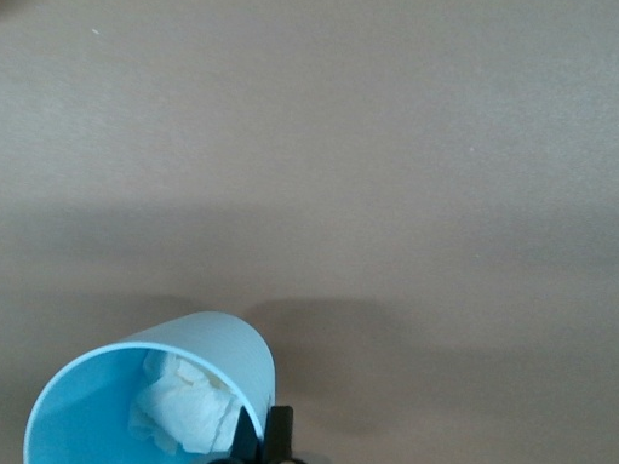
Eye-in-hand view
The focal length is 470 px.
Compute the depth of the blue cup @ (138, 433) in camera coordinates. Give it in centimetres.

19.3 centimetres

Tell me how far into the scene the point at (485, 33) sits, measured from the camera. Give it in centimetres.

22.8 centimetres

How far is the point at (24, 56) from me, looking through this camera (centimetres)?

24.9 centimetres

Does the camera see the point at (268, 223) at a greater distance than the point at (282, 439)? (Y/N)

Y

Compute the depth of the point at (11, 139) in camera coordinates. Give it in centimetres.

25.6 centimetres

